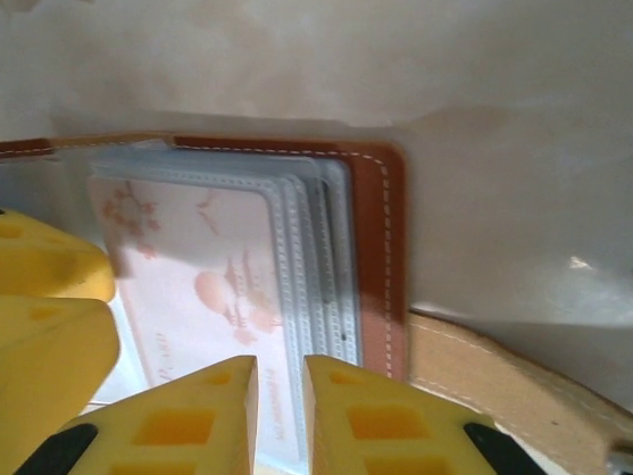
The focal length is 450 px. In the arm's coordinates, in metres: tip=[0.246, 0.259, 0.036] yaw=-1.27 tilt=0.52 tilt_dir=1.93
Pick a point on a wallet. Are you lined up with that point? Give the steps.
Wallet: at (555, 415)
Going straight down, the gripper lands at: (310, 335)
Offset right in the image ≈ 0.053 m
Offset up in the image ≈ -0.009 m
Image right, in the arm's axes = (cos(yaw), sin(yaw)) = (cos(-1.27), sin(-1.27)) = (0.296, -0.955)
Image up, in the arm's axes = (-sin(yaw), cos(yaw)) = (0.955, 0.296)
Move = offset right · image right + offset up · image up = 0.053 · (0.296, -0.955) + (-0.009) · (0.955, 0.296) = (0.007, -0.053) m
New position = tip + move = (0.246, 0.259) + (0.007, -0.053) = (0.253, 0.206) m
Distance to move = √(0.007² + (-0.053)²) = 0.053 m
Lined up (within 0.02 m)? 0.053 ≥ 0.02, so no
